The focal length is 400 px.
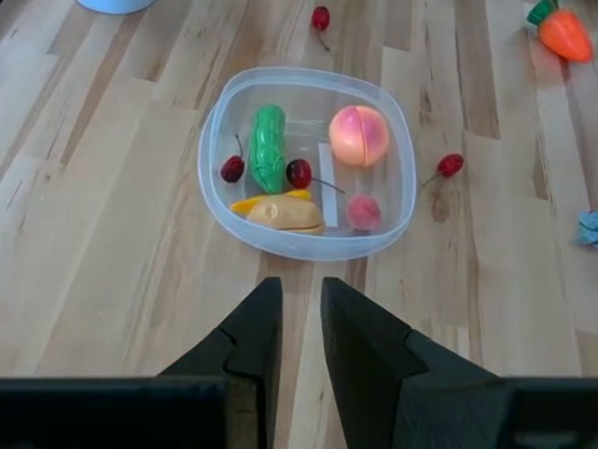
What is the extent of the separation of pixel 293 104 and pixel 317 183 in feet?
0.25

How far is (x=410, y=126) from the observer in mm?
417

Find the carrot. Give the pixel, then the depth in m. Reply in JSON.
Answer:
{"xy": [562, 30], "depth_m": 0.502}

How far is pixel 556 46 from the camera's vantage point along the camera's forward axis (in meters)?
0.51

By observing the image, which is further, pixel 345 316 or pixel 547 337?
pixel 547 337

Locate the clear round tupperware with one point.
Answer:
(305, 162)

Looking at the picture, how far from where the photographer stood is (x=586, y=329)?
34.9 cm

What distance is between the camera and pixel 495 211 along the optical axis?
38.8cm

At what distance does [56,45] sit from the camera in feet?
1.25

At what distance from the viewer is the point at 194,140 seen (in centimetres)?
36.2

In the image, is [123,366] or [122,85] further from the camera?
[122,85]

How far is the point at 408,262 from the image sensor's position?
0.34 metres

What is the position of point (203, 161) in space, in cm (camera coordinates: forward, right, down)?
(33.1, -7.9, -5.2)

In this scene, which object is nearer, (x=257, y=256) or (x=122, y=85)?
(x=257, y=256)

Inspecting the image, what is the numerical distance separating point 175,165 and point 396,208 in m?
0.19

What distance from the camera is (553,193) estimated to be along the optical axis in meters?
0.41

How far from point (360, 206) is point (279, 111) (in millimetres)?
107

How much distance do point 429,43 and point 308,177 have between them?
0.881 feet

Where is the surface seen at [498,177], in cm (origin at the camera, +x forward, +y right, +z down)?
(40.8, 19.5, -4.6)
